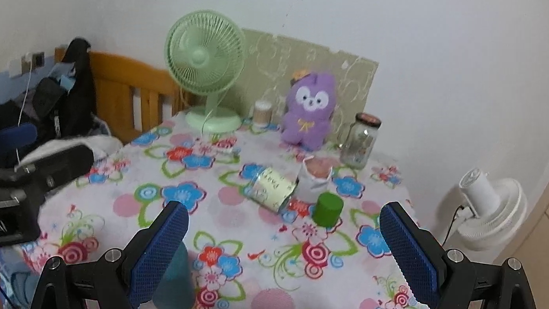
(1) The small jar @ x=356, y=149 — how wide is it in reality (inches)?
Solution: The small jar @ x=356, y=149 has a width of 3.0 in.
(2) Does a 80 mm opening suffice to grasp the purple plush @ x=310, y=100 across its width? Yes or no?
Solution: no
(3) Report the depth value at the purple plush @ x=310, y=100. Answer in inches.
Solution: The range from the camera to the purple plush @ x=310, y=100 is 26.2 in.
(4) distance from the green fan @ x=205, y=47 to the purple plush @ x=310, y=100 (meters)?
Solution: Going straight from the green fan @ x=205, y=47 to the purple plush @ x=310, y=100 covers 0.314 m.
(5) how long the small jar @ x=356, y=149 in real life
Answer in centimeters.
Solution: Judging from the image, the small jar @ x=356, y=149 is about 15.1 cm long.
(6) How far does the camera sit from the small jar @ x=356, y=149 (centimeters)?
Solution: In camera coordinates, the small jar @ x=356, y=149 has a depth of 62.9 cm.
